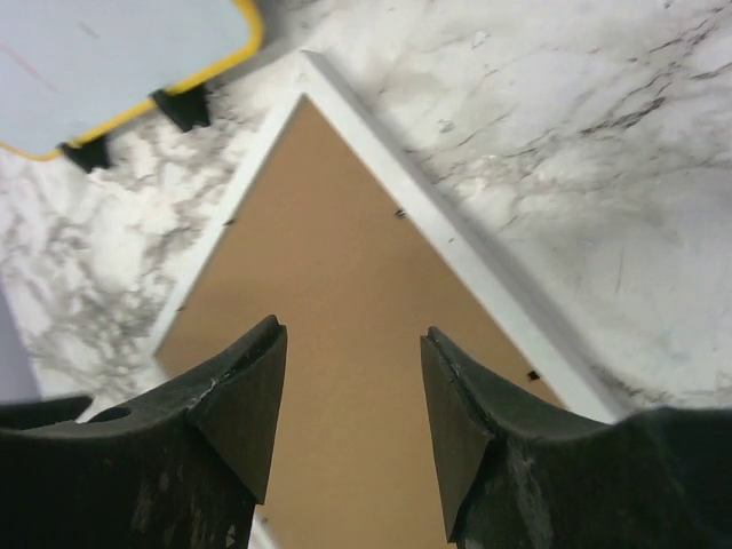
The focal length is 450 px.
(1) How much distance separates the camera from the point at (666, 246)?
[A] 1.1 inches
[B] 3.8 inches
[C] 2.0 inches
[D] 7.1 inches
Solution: D
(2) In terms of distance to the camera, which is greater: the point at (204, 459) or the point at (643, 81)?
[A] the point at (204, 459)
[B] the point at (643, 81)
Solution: B
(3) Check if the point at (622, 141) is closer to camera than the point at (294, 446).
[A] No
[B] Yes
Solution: B
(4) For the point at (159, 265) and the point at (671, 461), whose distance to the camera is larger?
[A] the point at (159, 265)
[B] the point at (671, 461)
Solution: A
